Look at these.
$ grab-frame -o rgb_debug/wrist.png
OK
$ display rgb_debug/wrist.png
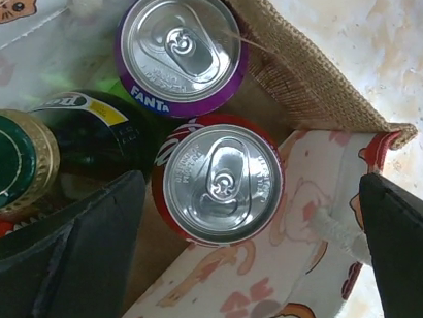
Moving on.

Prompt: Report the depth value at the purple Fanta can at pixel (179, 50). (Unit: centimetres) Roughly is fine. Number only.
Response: 18

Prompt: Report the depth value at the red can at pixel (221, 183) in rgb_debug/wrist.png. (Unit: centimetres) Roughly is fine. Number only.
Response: 19

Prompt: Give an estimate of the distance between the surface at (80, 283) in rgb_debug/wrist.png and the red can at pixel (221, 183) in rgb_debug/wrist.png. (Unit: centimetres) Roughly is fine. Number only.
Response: 9

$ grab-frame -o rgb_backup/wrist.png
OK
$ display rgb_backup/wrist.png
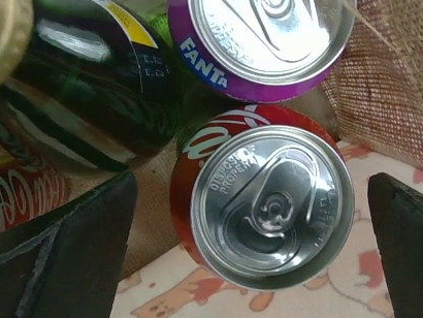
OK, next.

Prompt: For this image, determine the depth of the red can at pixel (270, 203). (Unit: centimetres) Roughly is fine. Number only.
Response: 13

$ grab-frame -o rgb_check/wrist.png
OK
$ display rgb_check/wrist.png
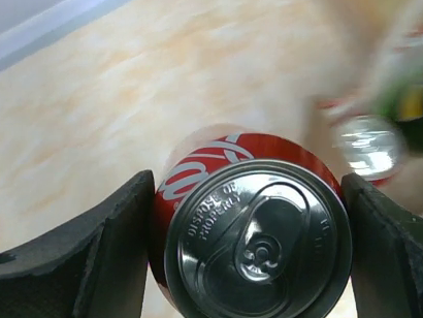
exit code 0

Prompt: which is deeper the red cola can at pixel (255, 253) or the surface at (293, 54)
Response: surface at (293, 54)

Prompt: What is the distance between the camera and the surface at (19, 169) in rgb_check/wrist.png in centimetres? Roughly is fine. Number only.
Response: 52

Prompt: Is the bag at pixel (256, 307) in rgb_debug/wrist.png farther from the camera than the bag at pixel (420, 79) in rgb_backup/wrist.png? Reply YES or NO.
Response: YES

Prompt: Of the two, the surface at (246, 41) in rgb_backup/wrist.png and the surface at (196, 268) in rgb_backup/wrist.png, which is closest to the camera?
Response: surface at (246, 41) in rgb_backup/wrist.png

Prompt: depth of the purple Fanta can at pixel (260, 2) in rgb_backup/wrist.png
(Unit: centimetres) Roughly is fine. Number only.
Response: 12

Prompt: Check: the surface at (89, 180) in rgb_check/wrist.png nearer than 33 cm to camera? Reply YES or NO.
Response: NO

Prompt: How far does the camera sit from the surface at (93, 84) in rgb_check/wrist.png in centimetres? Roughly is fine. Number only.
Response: 51

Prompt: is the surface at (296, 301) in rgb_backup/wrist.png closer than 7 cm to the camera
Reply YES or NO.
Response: NO

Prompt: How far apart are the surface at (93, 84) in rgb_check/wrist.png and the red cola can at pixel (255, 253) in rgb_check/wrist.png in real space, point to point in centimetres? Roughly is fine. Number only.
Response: 45

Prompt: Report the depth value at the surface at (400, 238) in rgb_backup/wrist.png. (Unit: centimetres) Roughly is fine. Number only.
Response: 11

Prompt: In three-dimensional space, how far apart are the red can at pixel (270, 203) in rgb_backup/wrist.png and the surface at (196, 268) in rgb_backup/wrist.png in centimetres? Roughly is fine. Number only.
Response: 10

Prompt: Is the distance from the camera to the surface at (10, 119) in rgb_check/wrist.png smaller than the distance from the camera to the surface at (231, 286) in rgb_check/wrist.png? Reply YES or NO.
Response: NO

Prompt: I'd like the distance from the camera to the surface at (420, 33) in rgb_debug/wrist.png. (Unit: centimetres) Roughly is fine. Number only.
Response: 31

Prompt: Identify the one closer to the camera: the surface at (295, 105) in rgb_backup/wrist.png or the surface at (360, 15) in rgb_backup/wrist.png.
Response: surface at (360, 15) in rgb_backup/wrist.png

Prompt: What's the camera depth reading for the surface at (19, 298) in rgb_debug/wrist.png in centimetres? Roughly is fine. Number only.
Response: 8

